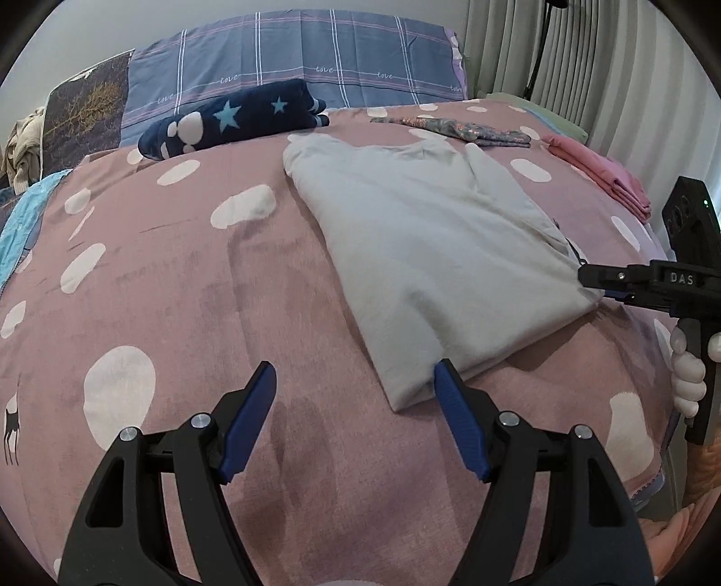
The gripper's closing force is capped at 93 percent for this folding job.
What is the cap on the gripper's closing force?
93 percent

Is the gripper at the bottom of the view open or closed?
The gripper is open, with a wide gap between its two fingers.

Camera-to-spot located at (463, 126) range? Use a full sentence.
The z-distance from the camera to the spot located at (463, 126) is 376 millimeters.

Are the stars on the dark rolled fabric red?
No, they are light blue.

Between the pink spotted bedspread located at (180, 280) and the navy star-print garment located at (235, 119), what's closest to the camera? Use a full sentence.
Of the pink spotted bedspread located at (180, 280) and the navy star-print garment located at (235, 119), the shallower in depth is the pink spotted bedspread.

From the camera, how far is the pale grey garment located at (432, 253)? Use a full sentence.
The pale grey garment located at (432, 253) appears at a camera distance of 161 millimeters.

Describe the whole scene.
A pale cloth is spread on a bed covered with a spotted sheet, with more fabric and folded items lying around the edges. One gripper reaches in from the bottom of the view, and a second one at the right is at the corner of the pale cloth. Pleated curtains hang in the background.

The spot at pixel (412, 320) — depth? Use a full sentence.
The camera sees the spot at pixel (412, 320) at a depth of 130 millimeters.

